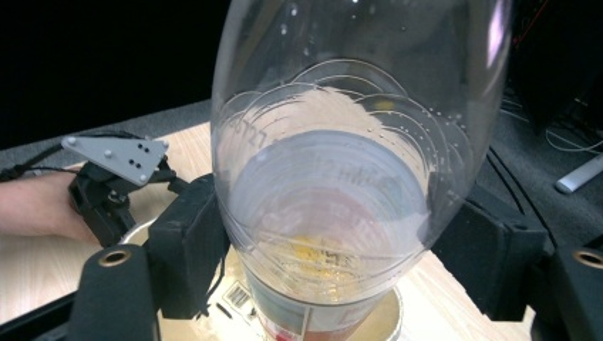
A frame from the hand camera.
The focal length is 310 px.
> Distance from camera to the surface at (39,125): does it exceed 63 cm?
yes
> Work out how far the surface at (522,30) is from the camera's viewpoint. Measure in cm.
About 170.1 cm.
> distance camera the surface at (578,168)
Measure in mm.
Its depth is about 1463 mm.
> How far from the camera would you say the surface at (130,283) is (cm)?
Around 5.5 cm.
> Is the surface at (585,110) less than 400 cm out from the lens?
yes
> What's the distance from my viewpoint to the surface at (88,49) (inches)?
It's 33.3 in away.
